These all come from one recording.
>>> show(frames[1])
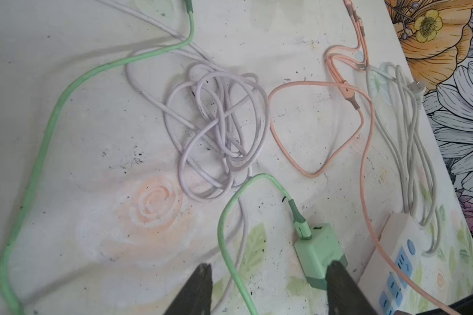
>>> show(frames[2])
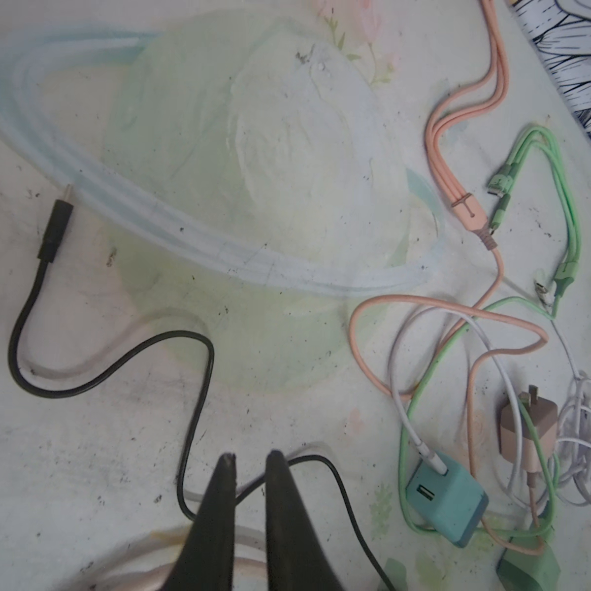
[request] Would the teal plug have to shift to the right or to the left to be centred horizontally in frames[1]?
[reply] left
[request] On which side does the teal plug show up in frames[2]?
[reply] right
